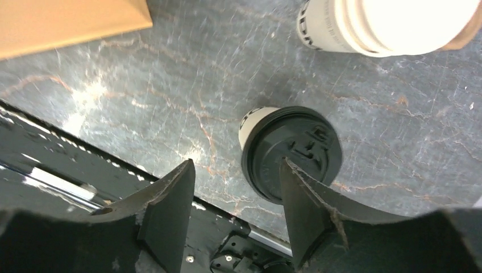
In this image, the black lid near (x=293, y=133) sits on the gripper's right.
Projected onto the approach axis, the distance from the fingertips to the black lid near (x=293, y=133) comes to 5 centimeters.
